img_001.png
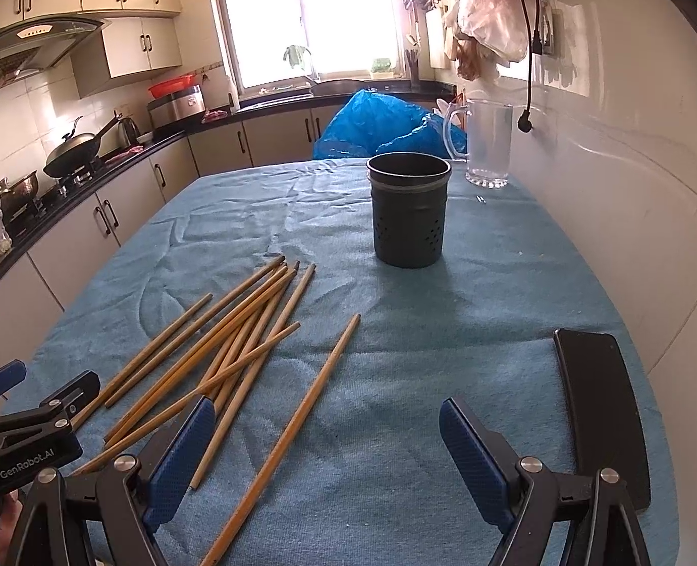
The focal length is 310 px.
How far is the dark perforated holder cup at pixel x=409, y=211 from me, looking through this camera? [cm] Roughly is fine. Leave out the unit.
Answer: 27
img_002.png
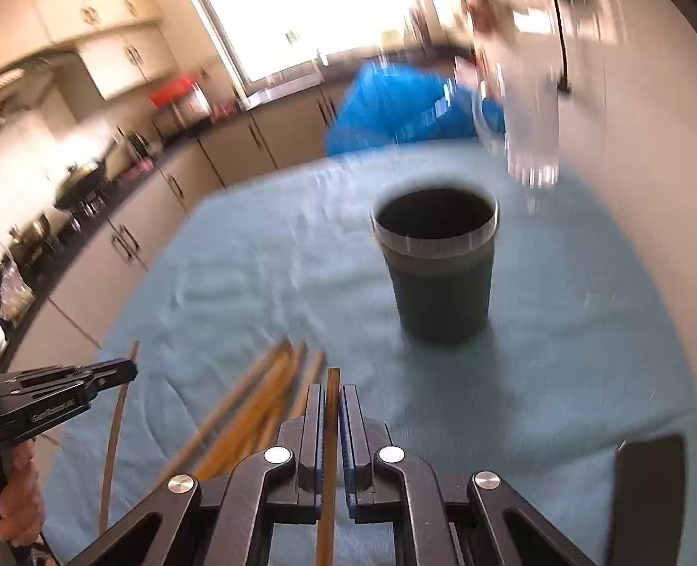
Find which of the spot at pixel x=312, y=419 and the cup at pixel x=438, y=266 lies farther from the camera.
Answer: cup at pixel x=438, y=266
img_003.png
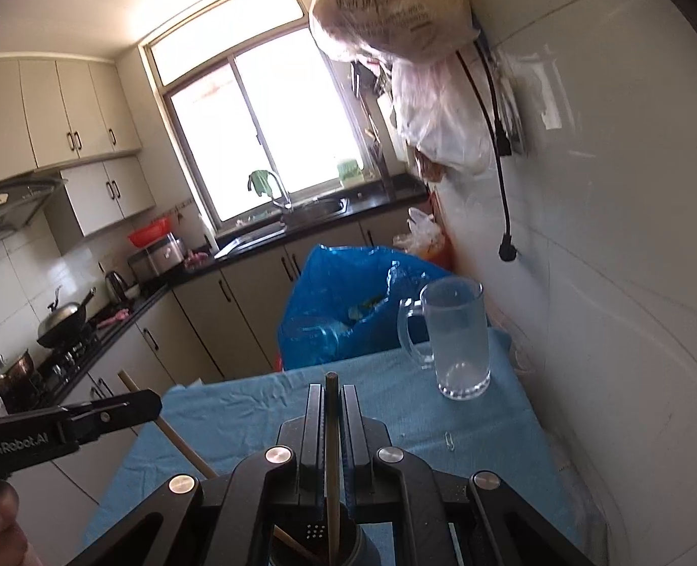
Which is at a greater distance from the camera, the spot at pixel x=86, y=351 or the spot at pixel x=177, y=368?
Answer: spot at pixel x=177, y=368
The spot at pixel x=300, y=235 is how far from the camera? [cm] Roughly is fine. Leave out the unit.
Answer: 140
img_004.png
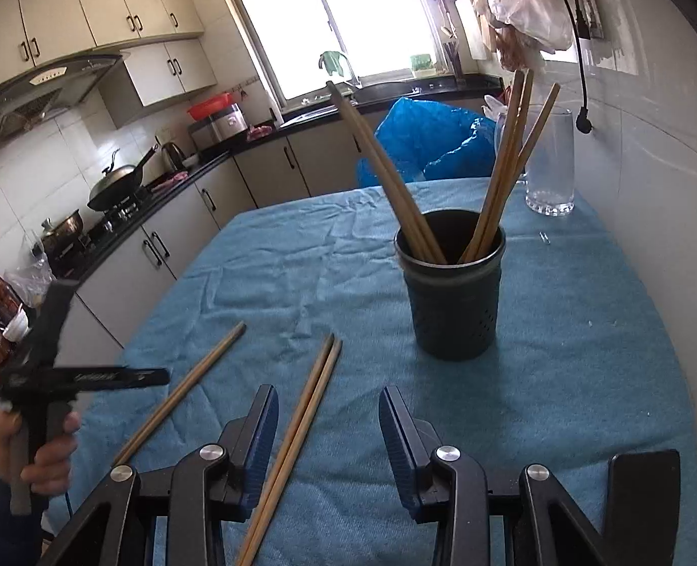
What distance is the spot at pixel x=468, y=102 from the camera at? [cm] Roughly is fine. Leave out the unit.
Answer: 113
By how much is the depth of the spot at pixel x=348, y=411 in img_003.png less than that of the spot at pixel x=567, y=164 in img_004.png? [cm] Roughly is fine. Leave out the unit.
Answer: 22
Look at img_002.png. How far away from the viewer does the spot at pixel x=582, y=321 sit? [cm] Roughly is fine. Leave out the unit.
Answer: 20
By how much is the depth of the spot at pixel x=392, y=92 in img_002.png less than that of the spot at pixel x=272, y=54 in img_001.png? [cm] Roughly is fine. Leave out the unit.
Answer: 101
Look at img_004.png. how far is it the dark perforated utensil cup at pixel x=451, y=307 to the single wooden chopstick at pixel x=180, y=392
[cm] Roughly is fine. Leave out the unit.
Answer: 28
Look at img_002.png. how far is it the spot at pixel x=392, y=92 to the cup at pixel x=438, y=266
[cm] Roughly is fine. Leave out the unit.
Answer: 67
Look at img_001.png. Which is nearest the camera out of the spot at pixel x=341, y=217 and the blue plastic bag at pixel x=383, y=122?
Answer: spot at pixel x=341, y=217
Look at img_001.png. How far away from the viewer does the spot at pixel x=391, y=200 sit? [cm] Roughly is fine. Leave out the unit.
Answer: 27
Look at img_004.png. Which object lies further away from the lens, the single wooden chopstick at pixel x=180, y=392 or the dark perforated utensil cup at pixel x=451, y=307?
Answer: single wooden chopstick
